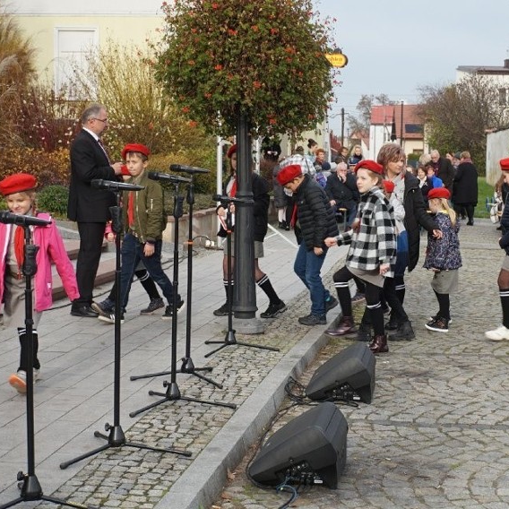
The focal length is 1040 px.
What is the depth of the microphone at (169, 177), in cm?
686.3
